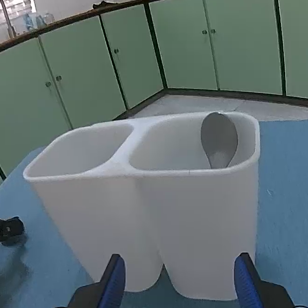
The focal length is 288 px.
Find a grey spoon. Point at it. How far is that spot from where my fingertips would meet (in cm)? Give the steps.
Where the fingertips would meet: pixel (182, 266), depth: about 12.9 cm
Grey spoon: pixel (219, 146), depth: about 18.5 cm
Ahead = object depth - fingertip depth = 18.5 - 12.9 = 5.6 cm
Right of the fingertips: about 2.5 cm
Down from the fingertips: about -6.3 cm
Distance = sqrt(ahead^2 + right^2 + down^2) = sqrt(5.6^2 + 2.5^2 + (-6.3)^2) = 8.8 cm
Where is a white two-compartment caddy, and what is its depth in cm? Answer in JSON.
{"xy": [194, 224], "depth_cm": 15.3}
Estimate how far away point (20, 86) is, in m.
1.21
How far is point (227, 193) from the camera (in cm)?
13.7
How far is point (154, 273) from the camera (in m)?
0.22
